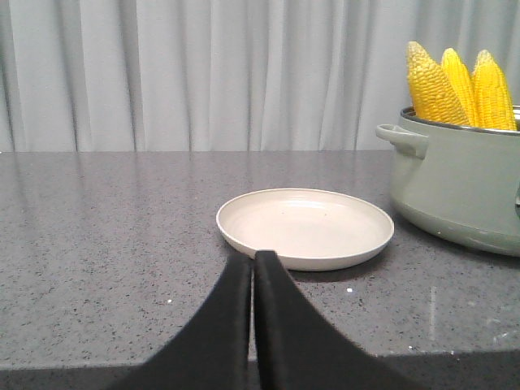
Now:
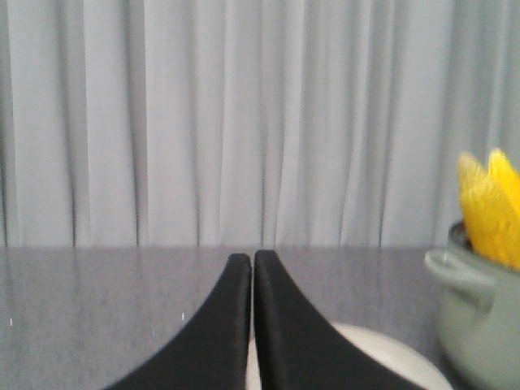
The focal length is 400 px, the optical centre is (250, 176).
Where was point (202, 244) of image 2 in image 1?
[194, 149]
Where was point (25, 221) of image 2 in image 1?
[30, 128]
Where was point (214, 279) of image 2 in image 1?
[205, 171]
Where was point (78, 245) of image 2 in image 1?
[80, 150]
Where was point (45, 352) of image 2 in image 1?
[66, 214]
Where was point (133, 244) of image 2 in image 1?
[131, 149]
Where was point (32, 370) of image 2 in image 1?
[58, 224]
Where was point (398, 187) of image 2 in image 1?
[372, 94]
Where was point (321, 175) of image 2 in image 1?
[302, 83]
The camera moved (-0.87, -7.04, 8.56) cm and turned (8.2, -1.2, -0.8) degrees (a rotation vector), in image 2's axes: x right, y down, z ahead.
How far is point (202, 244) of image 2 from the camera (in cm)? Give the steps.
In image 1: (194, 149)
Lens distortion: small
With the camera's turn undone = (194, 149) rotated by (-8.2, 1.2, 0.8) degrees = (202, 206)
Shift in y = 206 - 244 = -38 px
Pixels from centre = 206 - 176 = 30 px
Depth = (focal length * move down - pixels from centre * move ahead) / shift = (400 * (-7.04) - 30 * 8.56) / (-38) = (-2816 - 256.8) / (-38) = -3072.8 / (-38) = 80.9 cm
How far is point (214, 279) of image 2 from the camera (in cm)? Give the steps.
In image 1: (205, 171)
Lens distortion: small
With the camera's turn undone = (205, 171) rotated by (-8.2, 1.2, 0.8) degrees = (213, 228)
Shift in y = 228 - 279 = -51 px
Pixels from centre = 228 - 176 = 52 px
Depth = (focal length * move down - pixels from centre * move ahead) / shift = (400 * (-7.04) - 52 * 8.56) / (-51) = (-2816 - 445.12) / (-51) = -3261.12 / (-51) = 63.9 cm
